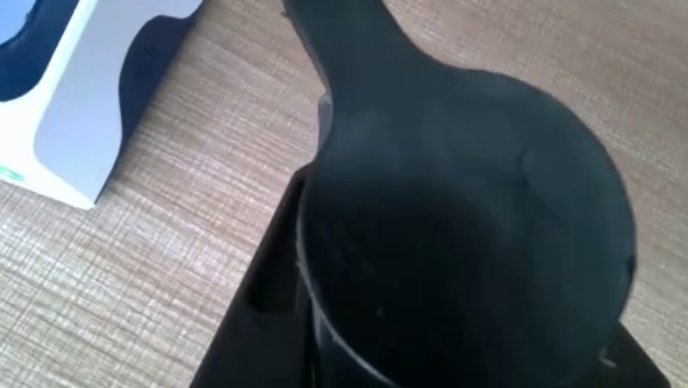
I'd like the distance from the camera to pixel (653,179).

199 mm.

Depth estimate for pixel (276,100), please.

The depth is 182 mm.

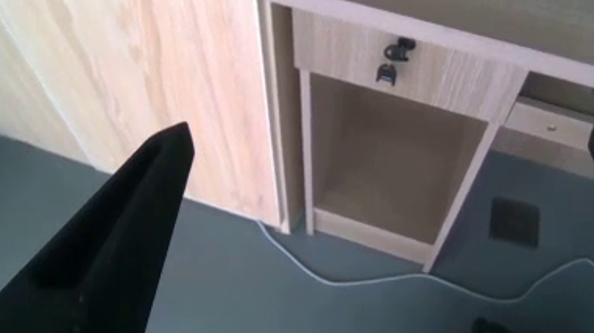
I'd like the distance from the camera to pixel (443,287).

1038 mm.

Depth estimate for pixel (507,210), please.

The depth is 1127 mm.

